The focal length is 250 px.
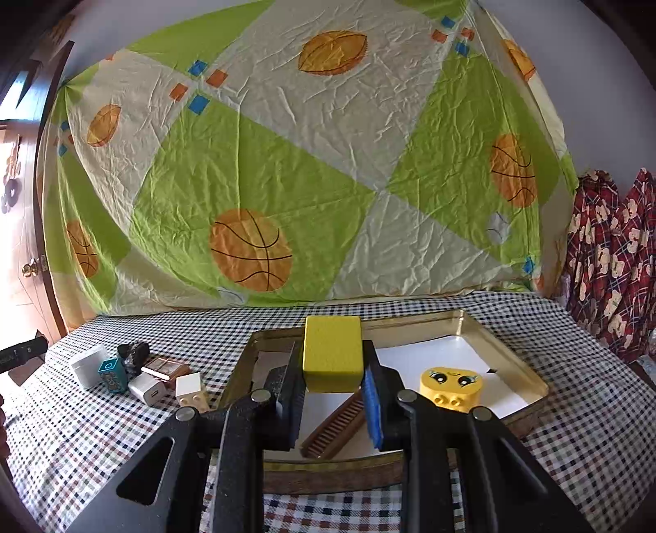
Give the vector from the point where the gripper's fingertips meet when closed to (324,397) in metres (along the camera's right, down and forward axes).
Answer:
(-0.008, 0.088, 0.125)

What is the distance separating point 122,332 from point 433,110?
2.618 feet

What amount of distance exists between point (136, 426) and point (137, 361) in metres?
0.130

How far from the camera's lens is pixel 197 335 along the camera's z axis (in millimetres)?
413

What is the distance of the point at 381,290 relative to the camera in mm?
471

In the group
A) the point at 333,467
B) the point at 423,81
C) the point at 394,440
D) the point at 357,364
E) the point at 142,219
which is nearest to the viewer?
the point at 394,440

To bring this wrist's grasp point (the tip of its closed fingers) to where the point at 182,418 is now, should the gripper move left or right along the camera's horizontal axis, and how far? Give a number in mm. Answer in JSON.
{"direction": "left", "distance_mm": 46}

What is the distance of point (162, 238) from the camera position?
430 millimetres

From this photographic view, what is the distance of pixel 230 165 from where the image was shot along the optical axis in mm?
390

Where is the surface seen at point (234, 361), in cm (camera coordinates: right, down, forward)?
(-14.0, 11.5, 33.5)

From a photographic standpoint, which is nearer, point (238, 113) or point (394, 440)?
point (394, 440)

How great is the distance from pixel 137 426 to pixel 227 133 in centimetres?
47.5

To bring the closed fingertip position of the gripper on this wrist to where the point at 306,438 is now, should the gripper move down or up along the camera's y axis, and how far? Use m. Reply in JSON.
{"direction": "down", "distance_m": 0.095}

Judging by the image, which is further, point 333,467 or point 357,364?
point 333,467

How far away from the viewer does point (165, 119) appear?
35.0 cm

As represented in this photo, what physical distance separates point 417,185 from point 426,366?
30.5cm

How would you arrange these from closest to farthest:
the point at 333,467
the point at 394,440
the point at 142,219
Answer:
the point at 394,440, the point at 333,467, the point at 142,219

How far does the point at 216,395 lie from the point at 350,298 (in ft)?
0.981

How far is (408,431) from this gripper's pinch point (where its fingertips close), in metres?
0.070

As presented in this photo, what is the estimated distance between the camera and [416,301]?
460 mm

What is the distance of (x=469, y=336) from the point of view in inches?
11.74

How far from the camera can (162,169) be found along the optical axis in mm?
381

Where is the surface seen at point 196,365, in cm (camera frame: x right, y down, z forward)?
(-19.9, 12.3, 32.1)

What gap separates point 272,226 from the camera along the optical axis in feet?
1.401

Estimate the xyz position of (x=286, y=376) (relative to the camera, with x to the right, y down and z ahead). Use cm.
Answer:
(-1.6, 3.4, 8.6)

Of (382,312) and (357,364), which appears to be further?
(382,312)

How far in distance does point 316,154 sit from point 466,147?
28.6 cm
